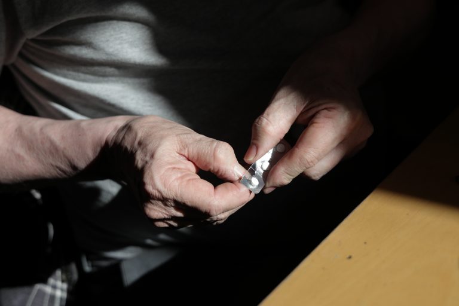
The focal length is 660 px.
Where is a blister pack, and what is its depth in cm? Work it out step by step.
Position in the image: (263, 167)
Edges: (247, 187), (285, 141)
Size in pixels = √((285 − 247)² + (187 − 141)²) = 60 px
Actual size ≈ 4.8 cm
Distance from the camera = focal length × actual size / size in pixels = 660 × 4.8 / 60 = 52.8 cm
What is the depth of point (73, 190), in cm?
64.7
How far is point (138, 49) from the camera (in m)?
0.569
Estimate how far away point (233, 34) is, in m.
0.582
